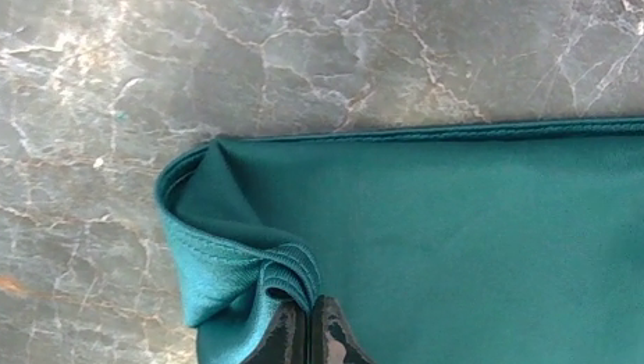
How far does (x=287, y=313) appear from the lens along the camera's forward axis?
13.0 centimetres

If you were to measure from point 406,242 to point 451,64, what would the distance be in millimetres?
60

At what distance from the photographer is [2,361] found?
232mm

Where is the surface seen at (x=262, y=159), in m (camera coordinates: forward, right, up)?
(0.190, -0.019, 0.007)

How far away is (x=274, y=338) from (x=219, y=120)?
0.306 feet

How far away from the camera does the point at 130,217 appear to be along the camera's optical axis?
0.203 m

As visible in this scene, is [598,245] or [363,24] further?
[598,245]

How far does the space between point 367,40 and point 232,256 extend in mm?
73

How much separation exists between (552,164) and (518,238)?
2.8 cm

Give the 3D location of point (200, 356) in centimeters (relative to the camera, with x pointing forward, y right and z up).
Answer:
(21.2, -4.4, -6.3)

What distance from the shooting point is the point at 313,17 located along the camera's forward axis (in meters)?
0.175

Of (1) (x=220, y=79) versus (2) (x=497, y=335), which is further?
(2) (x=497, y=335)

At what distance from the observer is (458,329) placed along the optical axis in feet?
0.713

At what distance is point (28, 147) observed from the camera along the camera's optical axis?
0.193 meters

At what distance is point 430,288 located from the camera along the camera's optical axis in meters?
0.210

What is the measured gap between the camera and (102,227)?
20.5 centimetres

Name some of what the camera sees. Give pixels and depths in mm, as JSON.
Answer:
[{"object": "napkin", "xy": [497, 264], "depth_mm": 206}]

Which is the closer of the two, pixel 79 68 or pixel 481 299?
pixel 79 68
